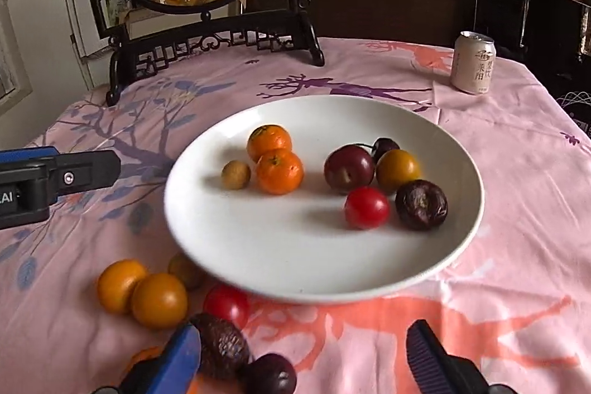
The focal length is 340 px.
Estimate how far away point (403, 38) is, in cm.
101.4
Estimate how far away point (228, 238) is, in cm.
25.2
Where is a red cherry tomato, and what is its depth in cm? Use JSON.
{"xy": [227, 306], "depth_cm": 19.2}
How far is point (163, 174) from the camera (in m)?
0.326
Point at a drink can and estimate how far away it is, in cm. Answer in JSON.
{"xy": [474, 63], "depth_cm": 40.5}
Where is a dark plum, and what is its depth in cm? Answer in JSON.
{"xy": [272, 378], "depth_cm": 16.2}
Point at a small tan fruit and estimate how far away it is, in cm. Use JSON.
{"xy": [236, 174], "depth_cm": 27.6}
